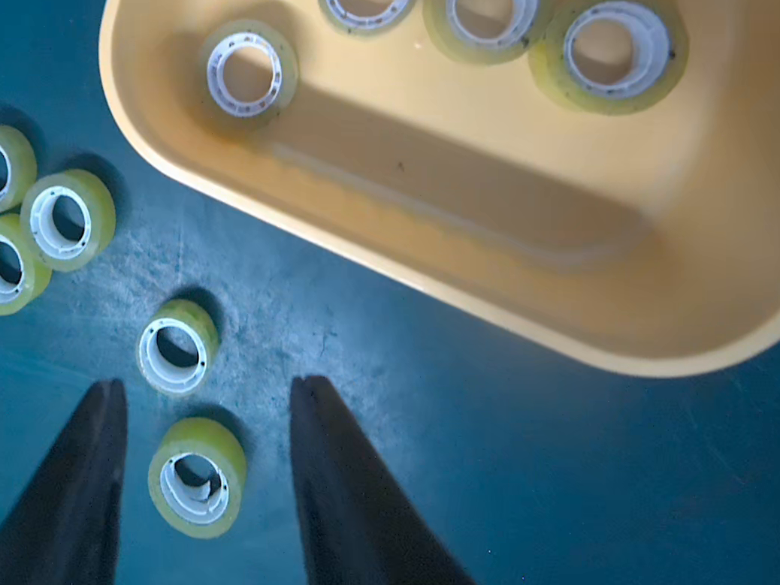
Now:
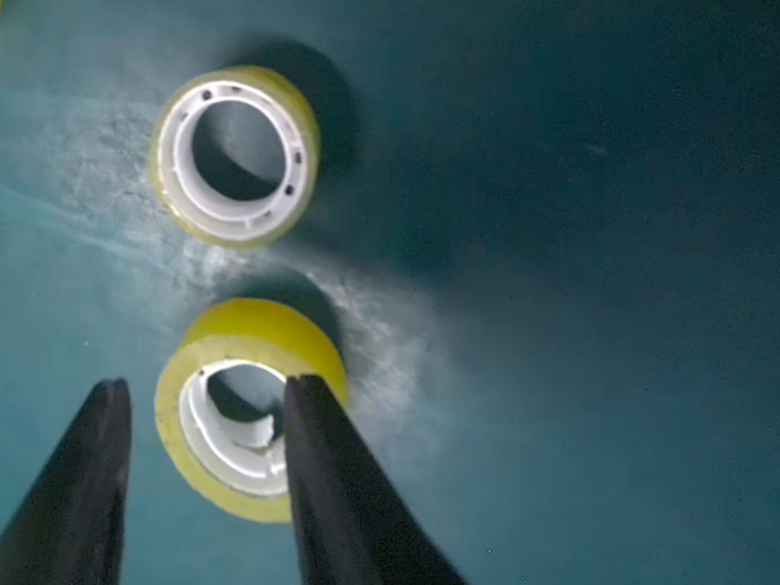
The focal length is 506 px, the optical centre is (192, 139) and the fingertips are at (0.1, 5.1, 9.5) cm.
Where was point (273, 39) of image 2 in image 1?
[192, 288]
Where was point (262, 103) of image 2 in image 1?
[188, 327]
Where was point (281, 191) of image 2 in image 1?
[199, 364]
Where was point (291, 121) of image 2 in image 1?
[203, 332]
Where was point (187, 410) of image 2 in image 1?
[164, 483]
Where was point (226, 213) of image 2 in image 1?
[175, 378]
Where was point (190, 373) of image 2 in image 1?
[164, 462]
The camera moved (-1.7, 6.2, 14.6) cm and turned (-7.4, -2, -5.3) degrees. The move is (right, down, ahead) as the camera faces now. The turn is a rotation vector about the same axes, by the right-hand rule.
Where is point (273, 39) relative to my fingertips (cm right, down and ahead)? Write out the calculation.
In image 1: (192, 288)
Lens distortion: small, but non-square pixels can throw off triangulation
Depth ≈ 12.9 cm
Right of the camera ≈ 2.1 cm
Down from the camera ≈ -2.4 cm
From the fingertips = (right, down, depth) − fingertips = (2.1, -2.4, 12.9) − (0.1, 5.1, 9.5) = (2.0, -7.5, 3.4) cm
Would closing now pinch that exact spot? no
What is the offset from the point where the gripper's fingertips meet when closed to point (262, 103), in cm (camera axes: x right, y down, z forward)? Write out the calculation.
In image 1: (188, 327)
Lens distortion: small, but non-square pixels can throw off triangulation
Depth ≈ 11.9 cm
Right of the camera = (x − centre x) × depth ÷ focal length = (262 − 192) × 11.9 ÷ 506 = 1.6 cm
Down from the camera = (y − centre y) × depth ÷ focal length = (103 − 139) × 11.9 ÷ 506 = -0.8 cm
From the fingertips = (right, down, depth) − fingertips = (1.6, -0.8, 11.9) − (0.1, 5.1, 9.5) = (1.5, -5.9, 2.4) cm
Would closing now pinch that exact spot? no
